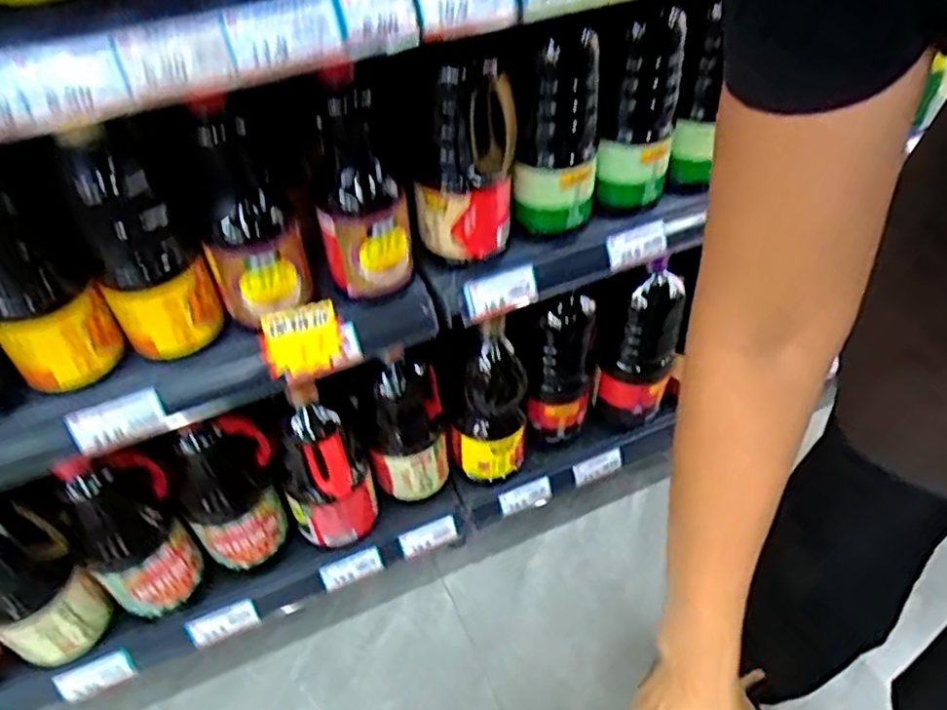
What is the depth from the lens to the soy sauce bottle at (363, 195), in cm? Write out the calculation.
Edges: (327, 67), (382, 295)
Real size parallel to the image plane ≈ 21.5 cm
Apparent size = √((382 - 327)² + (295 - 67)²) = 235 px
Focal length ≈ 680 px
Depth = focal length · real size / apparent size = 680 · 21.5 / 235 = 62.2 cm
